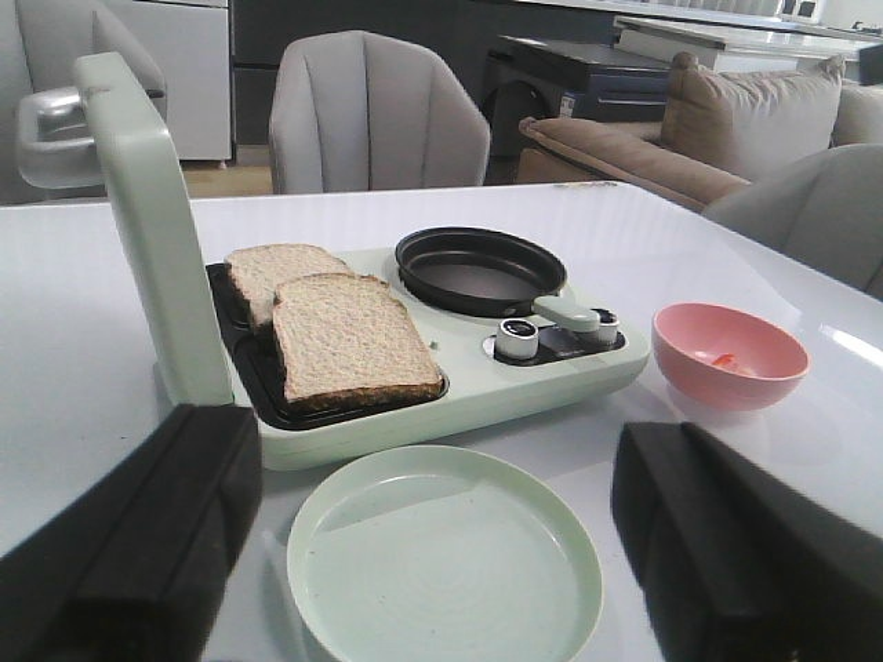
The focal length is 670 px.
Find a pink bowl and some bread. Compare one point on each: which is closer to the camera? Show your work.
Pink bowl: pixel (759, 359), depth: about 64.1 cm
Bread: pixel (351, 345), depth: about 48.3 cm
Comparison: 48.3 < 64.1
Closer to the camera: bread
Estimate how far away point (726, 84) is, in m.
1.972
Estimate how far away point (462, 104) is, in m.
1.461
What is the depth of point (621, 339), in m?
0.578
